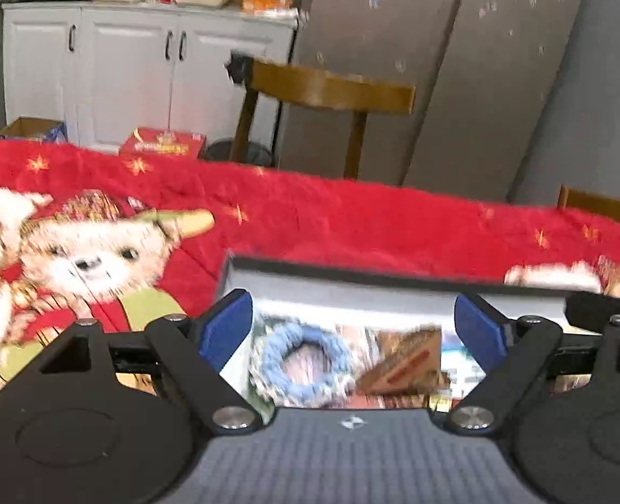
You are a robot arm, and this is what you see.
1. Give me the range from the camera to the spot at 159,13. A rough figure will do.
~4 feet
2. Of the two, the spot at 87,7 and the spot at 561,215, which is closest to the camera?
the spot at 561,215
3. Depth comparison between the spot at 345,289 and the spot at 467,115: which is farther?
the spot at 467,115
